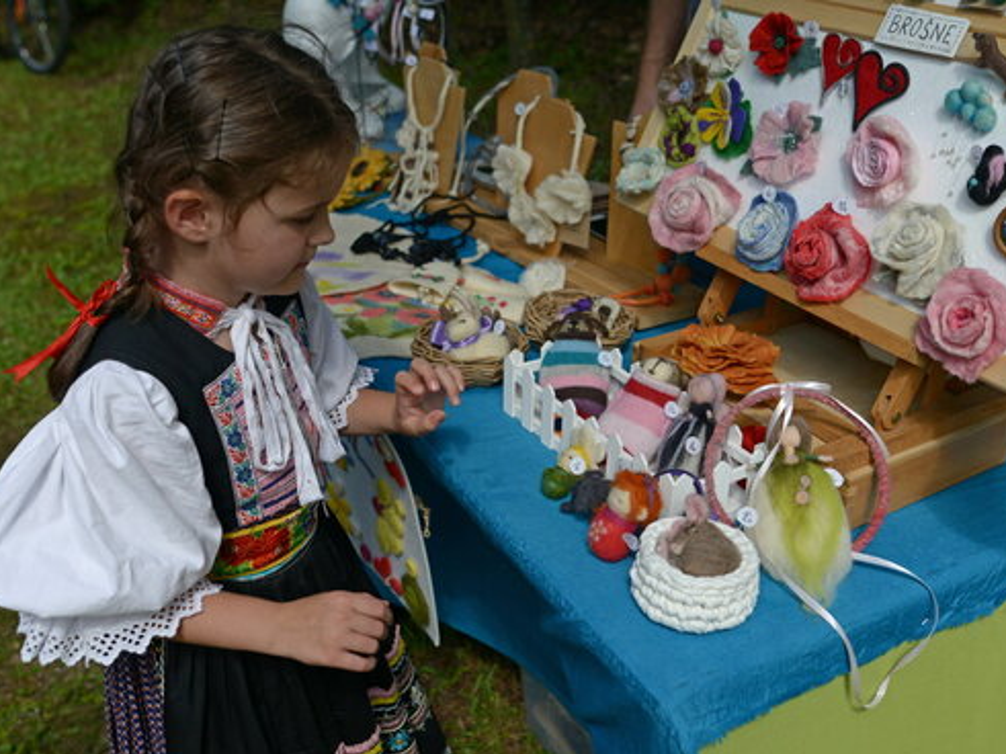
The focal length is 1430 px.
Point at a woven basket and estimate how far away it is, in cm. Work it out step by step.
Position in the image: (693, 591)
Endpoints: (632, 576), (755, 595)
Size in pixels = √((755 - 632)² + (595 - 576)²) = 124 px
Real size ≈ 10.2 cm
Distance from the camera = focal length × real size / size in pixels = 1430 × 10.2 / 124 = 117.6 cm
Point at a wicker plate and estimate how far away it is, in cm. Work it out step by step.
Position in the image: (474, 367)
Endpoints: (410, 349), (525, 349)
Size in pixels = 525 - 410 = 115 px
Real size ≈ 12.4 cm
Distance from the camera = focal length × real size / size in pixels = 1430 × 12.4 / 115 = 154.2 cm
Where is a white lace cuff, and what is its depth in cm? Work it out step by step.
Position in the image: (105, 632)
Endpoints: (21, 650), (218, 591)
Size in pixels = √((218 - 21)² + (650 - 591)²) = 206 px
Real size ≈ 16.9 cm
Distance from the camera = focal length × real size / size in pixels = 1430 × 16.9 / 206 = 117.3 cm
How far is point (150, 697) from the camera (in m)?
1.309
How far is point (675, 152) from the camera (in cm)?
160.0
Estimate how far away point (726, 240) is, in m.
1.519
